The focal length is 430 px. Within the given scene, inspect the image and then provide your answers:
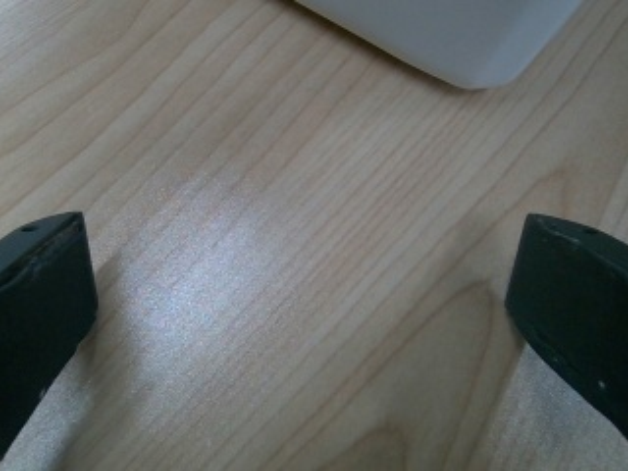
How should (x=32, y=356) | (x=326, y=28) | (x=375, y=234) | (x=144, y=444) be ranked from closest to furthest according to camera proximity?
1. (x=32, y=356)
2. (x=144, y=444)
3. (x=375, y=234)
4. (x=326, y=28)

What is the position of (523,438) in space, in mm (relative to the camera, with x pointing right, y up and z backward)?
(44, -43, -94)

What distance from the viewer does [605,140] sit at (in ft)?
0.42

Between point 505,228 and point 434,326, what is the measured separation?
3.3cm

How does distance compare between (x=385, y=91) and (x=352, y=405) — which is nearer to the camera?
(x=352, y=405)

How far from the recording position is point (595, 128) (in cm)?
12.9

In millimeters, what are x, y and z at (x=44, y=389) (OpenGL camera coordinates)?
(-45, -26, -66)

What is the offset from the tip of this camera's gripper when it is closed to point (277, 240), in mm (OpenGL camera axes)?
(-9, 1, 6)

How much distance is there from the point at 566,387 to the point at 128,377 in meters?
0.10

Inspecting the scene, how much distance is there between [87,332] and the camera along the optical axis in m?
0.09

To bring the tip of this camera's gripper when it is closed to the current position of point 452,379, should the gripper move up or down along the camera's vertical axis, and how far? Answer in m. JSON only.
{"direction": "down", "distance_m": 0.030}

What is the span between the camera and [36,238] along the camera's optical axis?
6.8 cm

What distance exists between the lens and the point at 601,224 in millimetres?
117

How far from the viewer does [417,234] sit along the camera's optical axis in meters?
0.11

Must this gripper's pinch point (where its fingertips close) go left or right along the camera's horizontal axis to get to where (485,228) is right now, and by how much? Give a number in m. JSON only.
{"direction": "right", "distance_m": 0.044}

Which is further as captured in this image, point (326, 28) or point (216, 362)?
point (326, 28)

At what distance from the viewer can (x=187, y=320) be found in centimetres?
9.6

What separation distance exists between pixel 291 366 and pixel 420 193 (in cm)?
5.6

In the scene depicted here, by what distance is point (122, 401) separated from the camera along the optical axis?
0.288 feet

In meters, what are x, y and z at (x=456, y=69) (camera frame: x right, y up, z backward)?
(0.037, 0.044, -0.117)

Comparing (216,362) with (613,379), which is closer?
(613,379)

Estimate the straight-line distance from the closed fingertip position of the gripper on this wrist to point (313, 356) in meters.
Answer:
0.03

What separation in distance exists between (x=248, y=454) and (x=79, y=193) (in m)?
0.08

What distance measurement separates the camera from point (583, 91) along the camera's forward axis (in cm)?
13.4

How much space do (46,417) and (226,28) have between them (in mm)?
118

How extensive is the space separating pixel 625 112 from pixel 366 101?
0.08 m

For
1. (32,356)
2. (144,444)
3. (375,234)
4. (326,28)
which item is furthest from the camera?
(326,28)
